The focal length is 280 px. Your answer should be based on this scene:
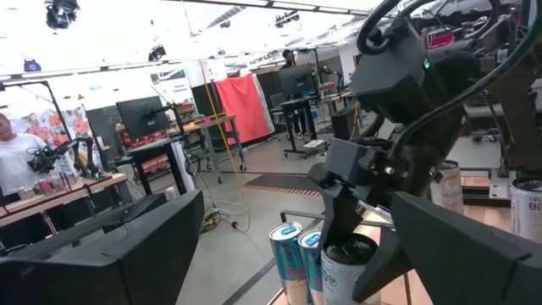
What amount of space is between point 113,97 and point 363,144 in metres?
5.13

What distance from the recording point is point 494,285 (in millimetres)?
63

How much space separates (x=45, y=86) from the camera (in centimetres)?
270.3

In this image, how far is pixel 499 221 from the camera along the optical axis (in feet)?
1.90

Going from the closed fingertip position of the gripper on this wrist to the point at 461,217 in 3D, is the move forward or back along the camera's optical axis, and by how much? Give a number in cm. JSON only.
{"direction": "back", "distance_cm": 2.9}

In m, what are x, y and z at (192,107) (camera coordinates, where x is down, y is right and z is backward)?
(-0.893, -1.507, -5.120)

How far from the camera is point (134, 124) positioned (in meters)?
2.86

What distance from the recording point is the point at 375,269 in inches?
9.20

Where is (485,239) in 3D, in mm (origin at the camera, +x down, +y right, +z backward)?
(21, 52, -67)

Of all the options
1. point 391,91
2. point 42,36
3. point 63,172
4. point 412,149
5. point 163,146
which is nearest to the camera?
point 391,91

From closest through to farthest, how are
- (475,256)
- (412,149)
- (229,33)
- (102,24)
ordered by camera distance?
1. (475,256)
2. (412,149)
3. (102,24)
4. (229,33)

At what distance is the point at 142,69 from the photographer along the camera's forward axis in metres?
4.77

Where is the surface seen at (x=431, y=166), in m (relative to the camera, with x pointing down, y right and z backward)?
(0.011, 0.146, -0.251)

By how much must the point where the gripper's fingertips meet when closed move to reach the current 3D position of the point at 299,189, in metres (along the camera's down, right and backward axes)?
(0.387, 0.298, -3.150)

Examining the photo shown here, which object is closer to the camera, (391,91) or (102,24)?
(391,91)

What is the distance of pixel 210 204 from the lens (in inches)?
135.52

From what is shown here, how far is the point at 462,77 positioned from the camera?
0.25 m

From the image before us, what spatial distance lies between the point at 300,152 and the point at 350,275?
14.135ft

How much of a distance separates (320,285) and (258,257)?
1.90 metres

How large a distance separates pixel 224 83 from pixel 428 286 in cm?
543.7

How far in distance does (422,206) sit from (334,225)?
8.26 inches

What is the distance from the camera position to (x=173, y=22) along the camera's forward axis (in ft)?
15.68

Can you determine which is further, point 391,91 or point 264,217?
point 264,217

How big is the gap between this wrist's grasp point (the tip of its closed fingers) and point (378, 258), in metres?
0.17

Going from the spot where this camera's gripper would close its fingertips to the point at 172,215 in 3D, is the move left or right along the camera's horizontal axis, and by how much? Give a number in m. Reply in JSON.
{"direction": "left", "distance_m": 0.040}

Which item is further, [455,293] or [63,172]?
[63,172]

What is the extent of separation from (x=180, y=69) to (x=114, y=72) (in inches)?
44.78
